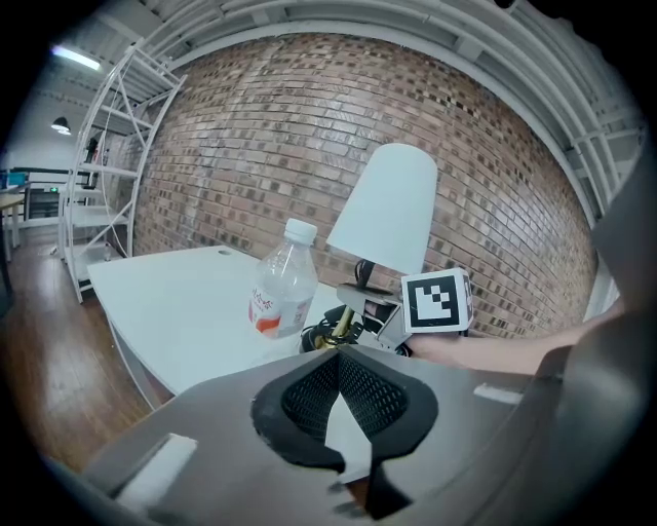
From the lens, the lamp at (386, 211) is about 7.1 in away.
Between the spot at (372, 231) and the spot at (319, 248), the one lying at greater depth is the spot at (319, 248).
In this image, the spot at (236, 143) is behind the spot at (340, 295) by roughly 14.9 in.
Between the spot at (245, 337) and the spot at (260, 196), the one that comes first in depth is the spot at (245, 337).
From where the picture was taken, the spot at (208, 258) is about 19.7 in away.
